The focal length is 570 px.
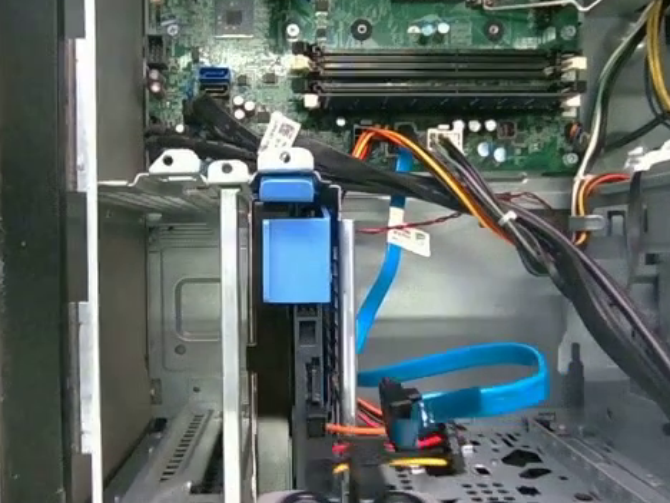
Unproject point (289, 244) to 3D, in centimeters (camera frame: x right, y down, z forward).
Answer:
(-1.4, -0.2, 17.4)

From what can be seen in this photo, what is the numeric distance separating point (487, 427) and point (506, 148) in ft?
0.528

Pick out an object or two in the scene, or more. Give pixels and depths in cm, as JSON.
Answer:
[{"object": "disk", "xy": [284, 370], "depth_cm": 18.0}]

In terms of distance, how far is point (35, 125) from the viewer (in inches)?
6.01

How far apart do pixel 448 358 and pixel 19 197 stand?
0.507 ft

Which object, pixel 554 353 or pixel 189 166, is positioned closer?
pixel 189 166

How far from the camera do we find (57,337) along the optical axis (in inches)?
6.07

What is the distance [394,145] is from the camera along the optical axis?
0.305 meters

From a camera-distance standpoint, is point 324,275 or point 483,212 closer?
point 324,275

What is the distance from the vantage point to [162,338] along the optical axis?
1.058ft

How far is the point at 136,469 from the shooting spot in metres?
0.231

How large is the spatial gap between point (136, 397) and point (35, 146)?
16.3 centimetres

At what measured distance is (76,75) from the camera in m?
0.159

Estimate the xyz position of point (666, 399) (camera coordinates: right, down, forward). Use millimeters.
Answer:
(123, 55, 216)

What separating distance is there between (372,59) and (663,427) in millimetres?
221

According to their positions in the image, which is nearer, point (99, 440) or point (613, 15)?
point (99, 440)

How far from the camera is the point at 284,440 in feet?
0.593

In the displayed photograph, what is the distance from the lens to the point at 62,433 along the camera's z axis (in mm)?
155
